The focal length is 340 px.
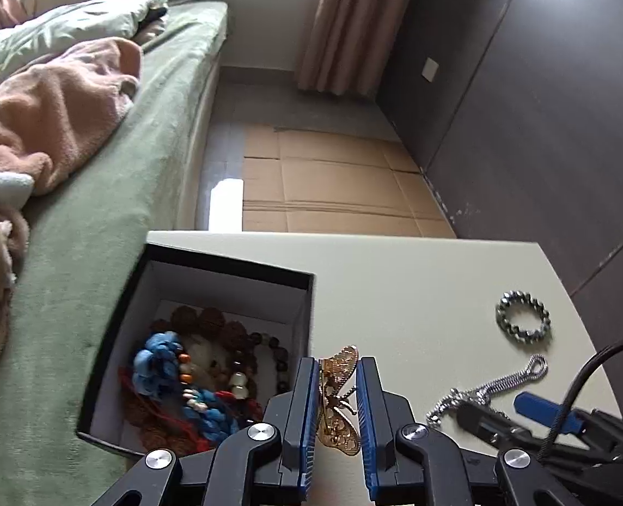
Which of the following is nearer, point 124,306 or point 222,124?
point 124,306

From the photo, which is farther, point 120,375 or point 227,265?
point 227,265

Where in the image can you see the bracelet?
(523, 319)

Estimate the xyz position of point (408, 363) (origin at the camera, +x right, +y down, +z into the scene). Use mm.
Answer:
(70, 80, 229)

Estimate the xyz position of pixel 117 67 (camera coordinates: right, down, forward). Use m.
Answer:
(-0.316, -0.305, 0.417)

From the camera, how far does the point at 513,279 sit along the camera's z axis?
31.1 centimetres

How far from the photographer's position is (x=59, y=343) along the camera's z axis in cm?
18.1

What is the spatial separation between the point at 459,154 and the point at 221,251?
1.006 meters

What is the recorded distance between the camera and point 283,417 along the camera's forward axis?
8.7cm

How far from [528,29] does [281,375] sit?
106.3cm

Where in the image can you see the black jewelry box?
(224, 273)

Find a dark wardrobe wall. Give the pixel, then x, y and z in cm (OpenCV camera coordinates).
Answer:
[578,93], at (62.2, -40.5, 54.5)

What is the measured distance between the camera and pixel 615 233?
0.484 m

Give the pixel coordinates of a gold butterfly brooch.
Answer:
(339, 403)

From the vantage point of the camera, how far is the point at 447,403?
21.0 centimetres

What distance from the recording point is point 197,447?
0.143 meters

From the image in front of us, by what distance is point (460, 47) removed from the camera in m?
0.961

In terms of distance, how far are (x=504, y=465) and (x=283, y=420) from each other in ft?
0.199

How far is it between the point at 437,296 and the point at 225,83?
5.309 feet

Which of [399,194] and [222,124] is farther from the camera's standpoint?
[222,124]

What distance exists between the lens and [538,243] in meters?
0.707

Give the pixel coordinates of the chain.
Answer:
(496, 387)
